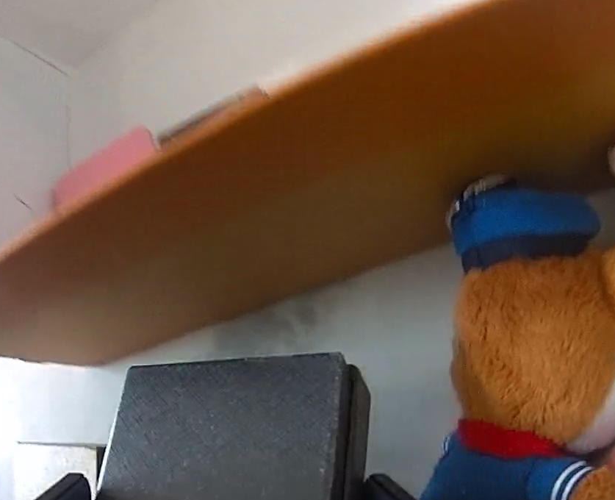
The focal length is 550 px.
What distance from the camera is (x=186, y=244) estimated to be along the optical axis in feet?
0.527

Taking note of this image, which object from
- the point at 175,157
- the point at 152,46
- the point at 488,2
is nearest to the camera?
the point at 488,2

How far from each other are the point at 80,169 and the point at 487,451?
243 mm

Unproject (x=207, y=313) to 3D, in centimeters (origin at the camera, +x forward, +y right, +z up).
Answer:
(22.1, -4.1, -2.6)

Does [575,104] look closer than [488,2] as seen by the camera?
No

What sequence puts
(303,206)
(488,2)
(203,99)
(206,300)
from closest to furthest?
(488,2) → (303,206) → (206,300) → (203,99)

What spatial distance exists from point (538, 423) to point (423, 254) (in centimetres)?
9.7

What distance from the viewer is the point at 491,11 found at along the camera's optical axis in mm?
99

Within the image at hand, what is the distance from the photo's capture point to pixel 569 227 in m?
0.138

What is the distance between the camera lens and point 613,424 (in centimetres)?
11.8

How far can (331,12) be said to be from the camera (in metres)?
0.263

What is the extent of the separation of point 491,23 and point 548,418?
0.091 meters

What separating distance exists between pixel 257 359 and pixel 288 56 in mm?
182

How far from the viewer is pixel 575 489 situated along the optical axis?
110 millimetres

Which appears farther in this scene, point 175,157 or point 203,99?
point 203,99

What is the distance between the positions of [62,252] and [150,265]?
0.097 ft

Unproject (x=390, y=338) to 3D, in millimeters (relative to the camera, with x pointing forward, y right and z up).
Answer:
(208, 32, -33)

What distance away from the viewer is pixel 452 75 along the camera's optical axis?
115 mm

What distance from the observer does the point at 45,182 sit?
0.924 feet

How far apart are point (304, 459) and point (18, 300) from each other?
114 mm

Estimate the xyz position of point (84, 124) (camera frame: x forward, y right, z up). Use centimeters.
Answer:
(31.8, -13.5, 8.2)

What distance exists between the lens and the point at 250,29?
28.3cm
